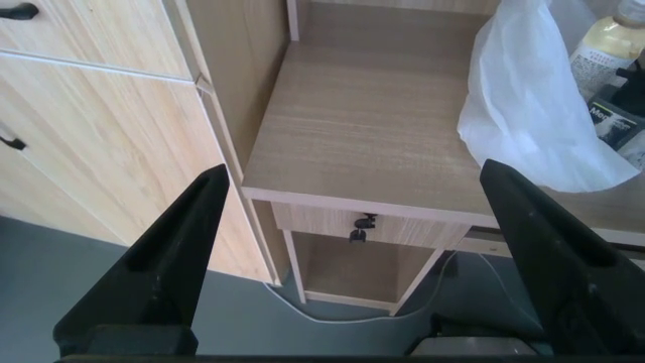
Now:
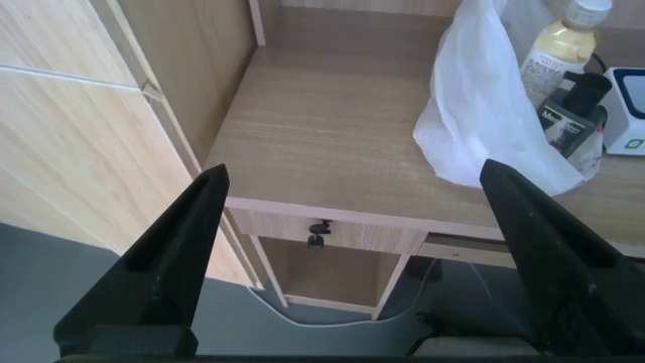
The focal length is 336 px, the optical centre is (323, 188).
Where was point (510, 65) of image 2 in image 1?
[562, 60]
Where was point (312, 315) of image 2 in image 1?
[330, 311]
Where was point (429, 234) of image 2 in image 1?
[472, 228]
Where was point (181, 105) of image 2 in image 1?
[227, 99]
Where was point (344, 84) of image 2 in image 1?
[380, 80]
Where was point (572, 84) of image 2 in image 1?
[624, 80]
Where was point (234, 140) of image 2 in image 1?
[276, 135]
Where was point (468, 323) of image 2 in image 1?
[485, 319]
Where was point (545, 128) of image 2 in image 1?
[595, 124]
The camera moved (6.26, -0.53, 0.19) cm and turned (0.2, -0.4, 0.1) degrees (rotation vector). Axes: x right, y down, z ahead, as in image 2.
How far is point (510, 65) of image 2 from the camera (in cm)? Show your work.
Same point in image 1: (562, 60)
Lens distortion: small
With the camera's turn undone = (562, 60) rotated by (-0.2, 0.4, -0.1) degrees = (565, 60)
Parallax in x = 565 - 510 = 55 px
Pixels from centre = 565 - 323 = 242 px
Depth = (focal length × move right - pixels from centre × move ahead) / parallax = (336 × 6.26 - 242 × 0.19) / 55 = (2103.36 - 45.98) / 55 = 2057.38 / 55 = 37.4 cm
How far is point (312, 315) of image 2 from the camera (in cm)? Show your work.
Same point in image 1: (330, 311)
Lens distortion: small
With the camera's turn undone = (330, 311) rotated by (-0.2, 0.4, -0.1) degrees = (333, 312)
Parallax in x = 333 - 312 = 21 px
Pixels from centre = 333 - 323 = 10 px
Depth = (focal length × move right - pixels from centre × move ahead) / parallax = (336 × 6.26 - 10 × 0.19) / 21 = (2103.36 - 1.9) / 21 = 2101.46 / 21 = 100.1 cm
